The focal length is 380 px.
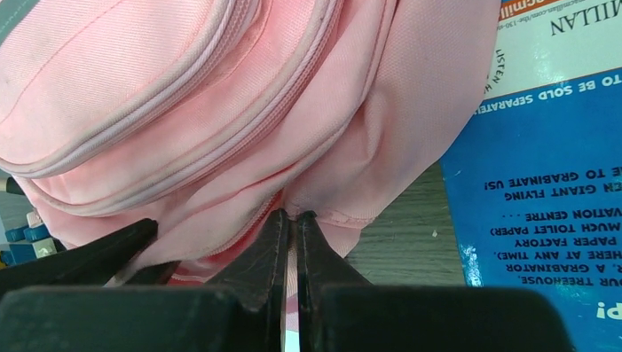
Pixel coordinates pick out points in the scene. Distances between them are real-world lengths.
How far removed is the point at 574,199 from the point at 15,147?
9.62 inches

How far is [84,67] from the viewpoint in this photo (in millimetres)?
152

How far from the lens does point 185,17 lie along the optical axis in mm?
132

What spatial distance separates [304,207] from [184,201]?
59 millimetres

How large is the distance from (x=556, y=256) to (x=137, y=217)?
176 mm

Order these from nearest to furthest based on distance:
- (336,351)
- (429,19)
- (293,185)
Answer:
(336,351) < (429,19) < (293,185)

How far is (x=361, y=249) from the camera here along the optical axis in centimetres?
19.7

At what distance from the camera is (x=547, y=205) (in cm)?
12.7

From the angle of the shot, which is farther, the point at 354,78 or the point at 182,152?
the point at 182,152

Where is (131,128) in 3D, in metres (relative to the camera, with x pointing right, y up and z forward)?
(-0.074, 0.020, 0.155)

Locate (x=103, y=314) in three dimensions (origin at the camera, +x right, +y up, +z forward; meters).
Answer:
(-0.018, -0.012, 0.032)

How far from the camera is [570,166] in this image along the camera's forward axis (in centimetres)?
12.1

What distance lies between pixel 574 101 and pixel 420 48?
0.159 feet

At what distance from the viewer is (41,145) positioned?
17.9 cm

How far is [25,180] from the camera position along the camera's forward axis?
0.658ft

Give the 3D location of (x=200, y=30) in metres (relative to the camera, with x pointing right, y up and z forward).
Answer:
(-0.037, 0.049, 0.129)

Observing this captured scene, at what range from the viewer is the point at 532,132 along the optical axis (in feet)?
0.41

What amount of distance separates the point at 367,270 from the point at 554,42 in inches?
5.06

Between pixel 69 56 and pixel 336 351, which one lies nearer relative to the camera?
pixel 336 351

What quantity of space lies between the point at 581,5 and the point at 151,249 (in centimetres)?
18.0

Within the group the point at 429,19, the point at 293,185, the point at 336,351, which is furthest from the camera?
the point at 293,185

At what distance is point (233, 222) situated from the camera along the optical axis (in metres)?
0.15

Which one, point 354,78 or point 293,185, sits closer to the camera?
point 354,78
